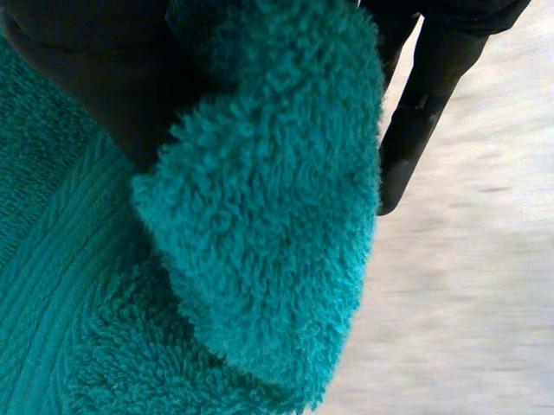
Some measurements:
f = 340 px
[INFO] the surface at x=477, y=309 z-depth (m): 0.459
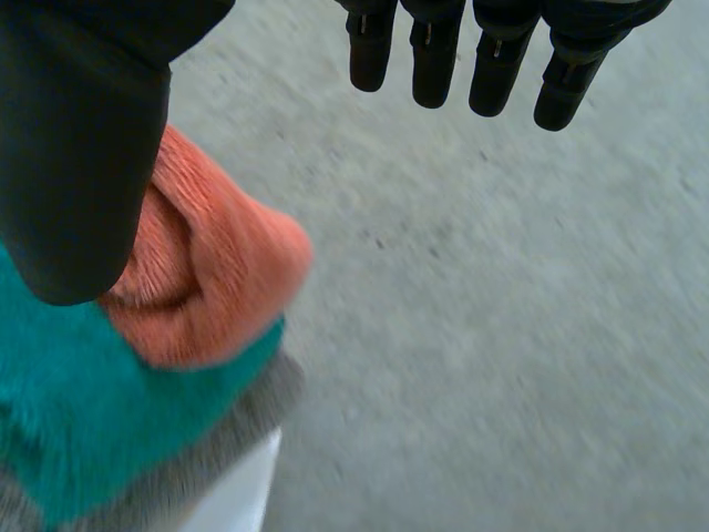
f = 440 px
[INFO] the surface at x=634, y=225 z-depth (m): 0.591
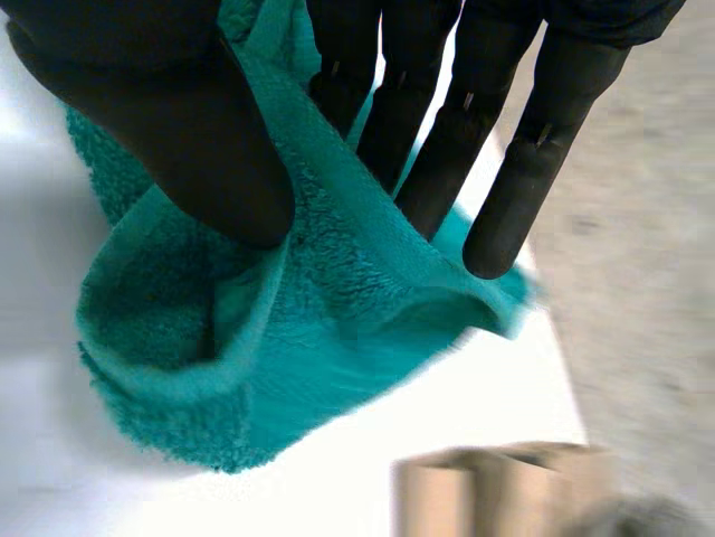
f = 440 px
[INFO] the surface at x=25, y=110 z-depth (m): 0.133
